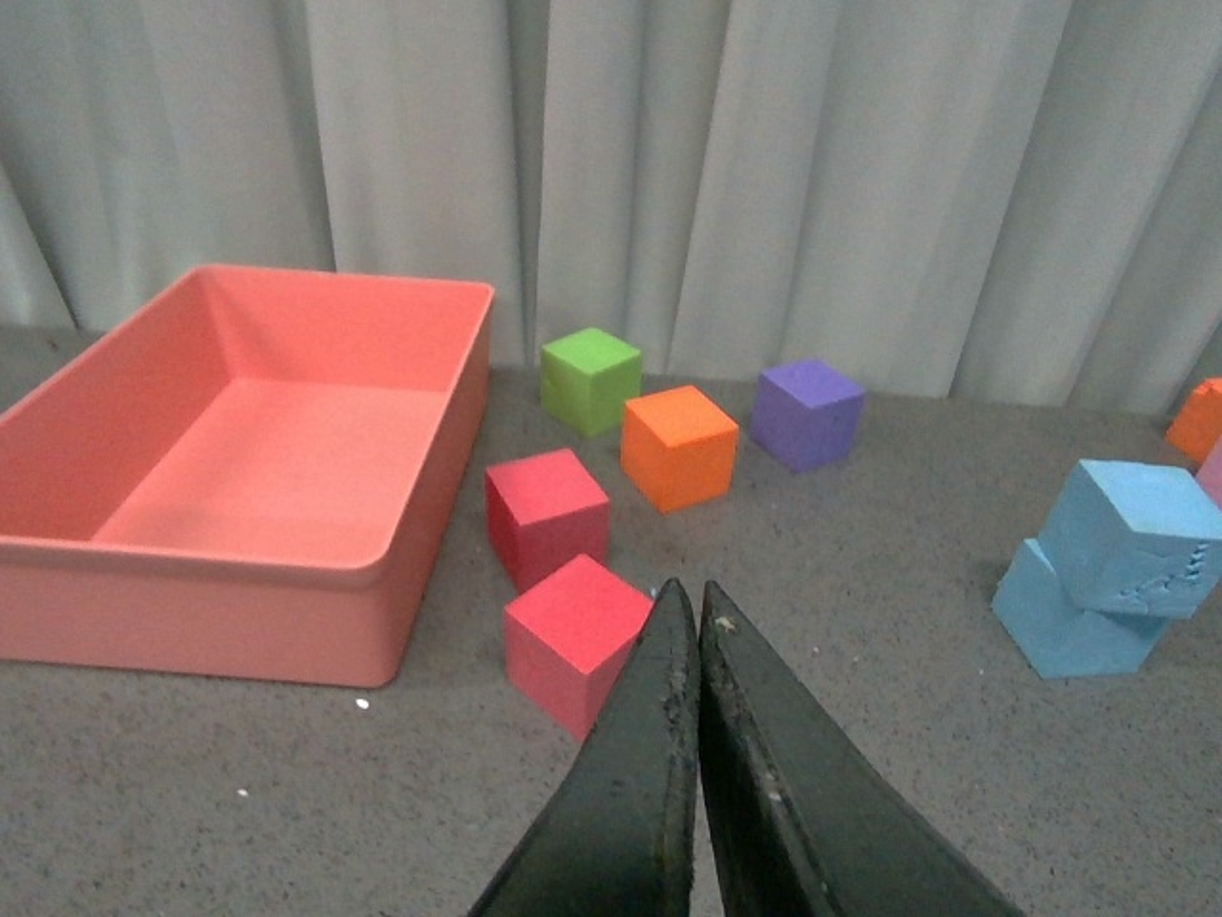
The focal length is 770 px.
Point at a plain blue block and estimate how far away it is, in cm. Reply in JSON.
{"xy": [1066, 640], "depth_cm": 42.1}
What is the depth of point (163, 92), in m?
0.583
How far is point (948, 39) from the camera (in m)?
0.541
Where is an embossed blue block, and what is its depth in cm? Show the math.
Position in the image: (1131, 539)
Endpoints: (1125, 612), (1138, 463)
Apparent size = √((1138 - 1125)² + (612 - 463)²) = 150 px
Physical size ≈ 7.9 cm
Distance from the camera = focal length × physical size / apparent size = 770 × 7.9 / 150 = 40.6 cm
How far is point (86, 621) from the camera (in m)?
0.378
